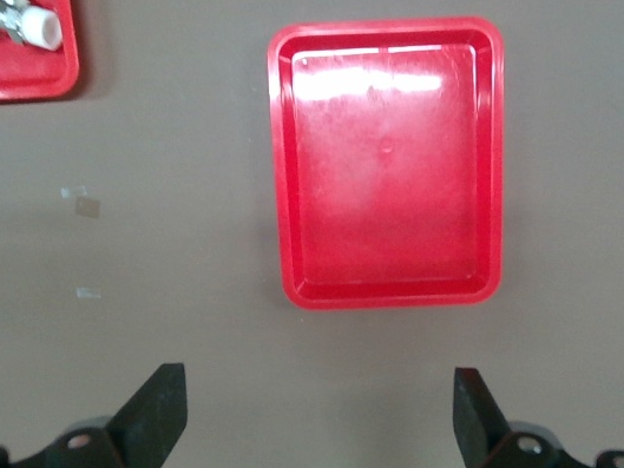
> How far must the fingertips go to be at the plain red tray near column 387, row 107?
Estimated at 426 millimeters.
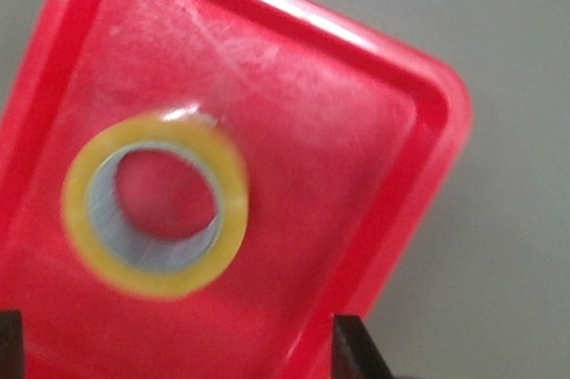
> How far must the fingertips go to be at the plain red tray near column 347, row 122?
Estimated at 214 millimeters.
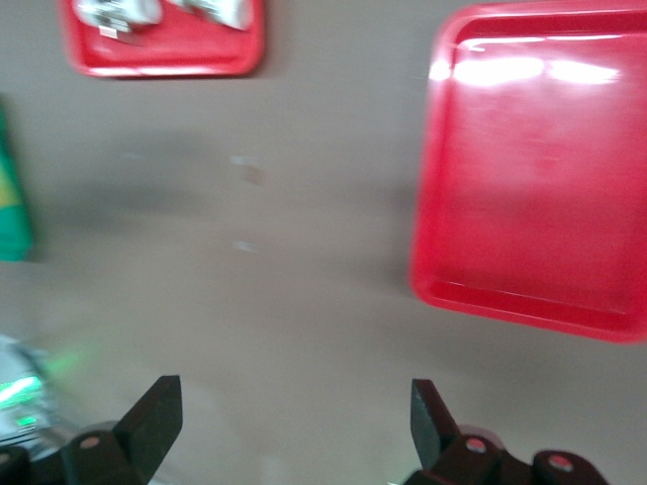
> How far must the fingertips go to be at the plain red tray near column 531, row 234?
Estimated at 386 millimeters.
